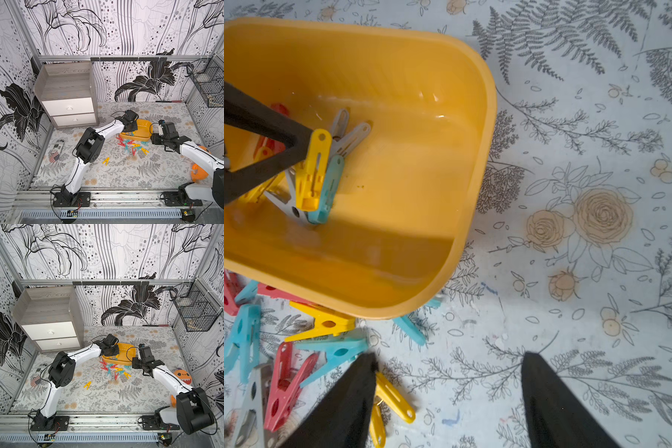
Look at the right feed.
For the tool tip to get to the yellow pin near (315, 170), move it 110 mm to the left, 33 mm up and 138 mm forward.
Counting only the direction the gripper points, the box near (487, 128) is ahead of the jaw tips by 85 mm.
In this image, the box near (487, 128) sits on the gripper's right.
